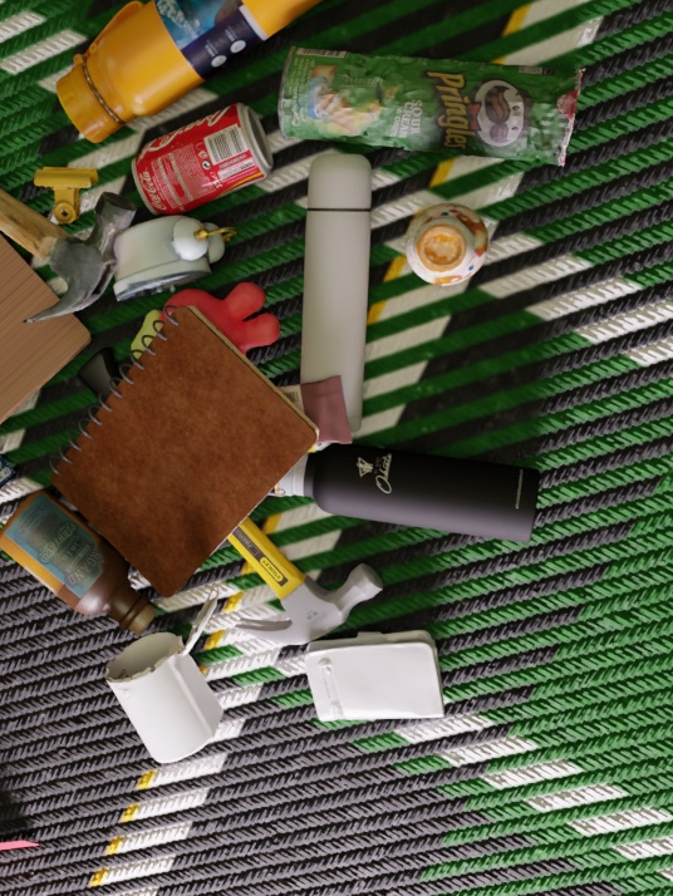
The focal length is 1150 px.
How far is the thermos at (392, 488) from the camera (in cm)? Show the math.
Opposite edges: (287, 474), (536, 508)
True size across the line of sight: about 20.9 cm
Size in pixels = sqrt((536 - 287)^2 + (508 - 474)^2) = 251 px
Depth = focal length * true size / size in pixels = 1150 * 20.9 / 251 = 95.8 cm
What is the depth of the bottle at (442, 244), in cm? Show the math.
Opposite edges: (405, 244), (489, 244)
True size across the line of sight: about 6.5 cm
Size in pixels = 489 - 405 = 84 px
Depth = focal length * true size / size in pixels = 1150 * 6.5 / 84 = 89.0 cm
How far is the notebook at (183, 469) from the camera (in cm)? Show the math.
Opposite edges: (254, 364), (96, 530)
True size across the line of sight: about 19.7 cm
Size in pixels = sqrt((254 - 96)^2 + (530 - 364)^2) = 229 px
Depth = focal length * true size / size in pixels = 1150 * 19.7 / 229 = 98.9 cm
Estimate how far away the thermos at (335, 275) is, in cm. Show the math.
Opposite edges: (361, 154), (351, 431)
True size across the line of sight: about 22.7 cm
Size in pixels = sqrt((361 - 351)^2 + (431 - 154)^2) = 277 px
Depth = focal length * true size / size in pixels = 1150 * 22.7 / 277 = 94.2 cm
